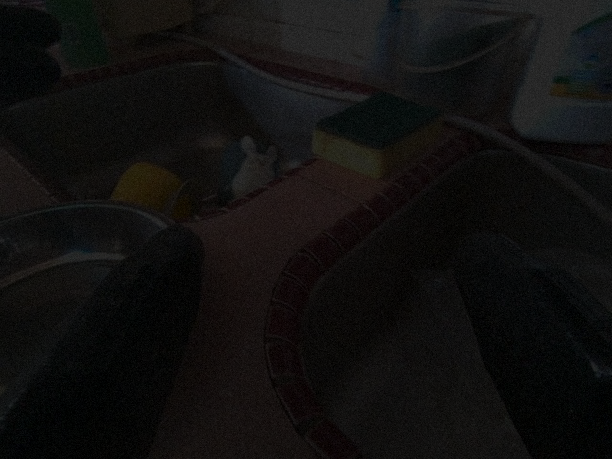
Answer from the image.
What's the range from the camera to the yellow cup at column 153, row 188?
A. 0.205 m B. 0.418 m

B

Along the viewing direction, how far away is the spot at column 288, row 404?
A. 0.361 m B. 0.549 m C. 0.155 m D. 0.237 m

C

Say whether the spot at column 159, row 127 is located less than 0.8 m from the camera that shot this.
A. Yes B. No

A

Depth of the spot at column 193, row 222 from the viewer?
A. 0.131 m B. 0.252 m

B

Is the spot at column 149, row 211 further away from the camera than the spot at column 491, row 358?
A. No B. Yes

B

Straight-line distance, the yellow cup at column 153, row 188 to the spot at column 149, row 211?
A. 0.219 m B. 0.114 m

A

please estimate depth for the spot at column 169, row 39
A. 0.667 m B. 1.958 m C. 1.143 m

A

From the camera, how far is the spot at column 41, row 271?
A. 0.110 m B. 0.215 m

B

